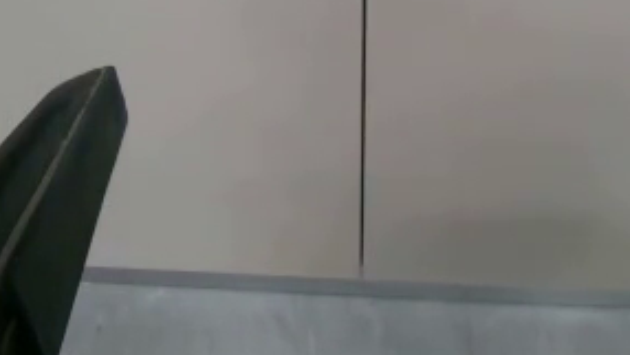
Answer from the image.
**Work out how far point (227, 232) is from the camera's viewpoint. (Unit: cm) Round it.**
Looks like 65 centimetres.

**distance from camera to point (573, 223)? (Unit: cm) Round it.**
61 centimetres or so.

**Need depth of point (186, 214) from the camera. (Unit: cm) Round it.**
It's about 63 centimetres away.

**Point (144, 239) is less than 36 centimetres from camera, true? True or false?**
false

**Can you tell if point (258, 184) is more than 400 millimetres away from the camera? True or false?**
true

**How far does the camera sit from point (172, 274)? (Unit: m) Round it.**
0.79 metres.

